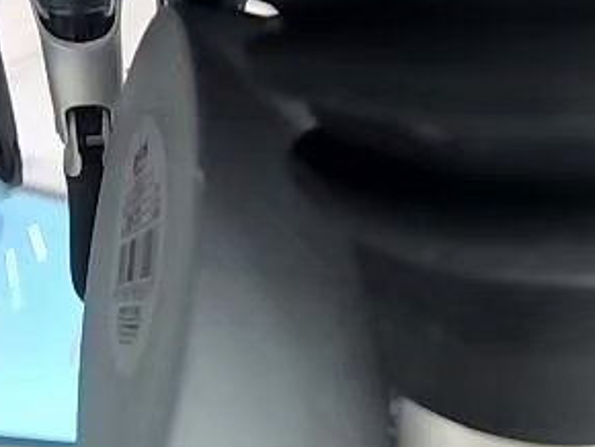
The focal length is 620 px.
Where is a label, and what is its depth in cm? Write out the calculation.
Pixel: (140, 249)
Edges: (128, 374), (150, 119)
Span in pixels = √((150 − 128)² + (374 − 119)²) = 256 px
Physical span ≈ 3.7 cm
Depth = focal length × physical span ÷ span in pixels = 620 × 3.7 ÷ 256 = 9.0 cm
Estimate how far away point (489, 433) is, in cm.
6.3
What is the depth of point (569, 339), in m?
0.057
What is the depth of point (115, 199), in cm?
10.6
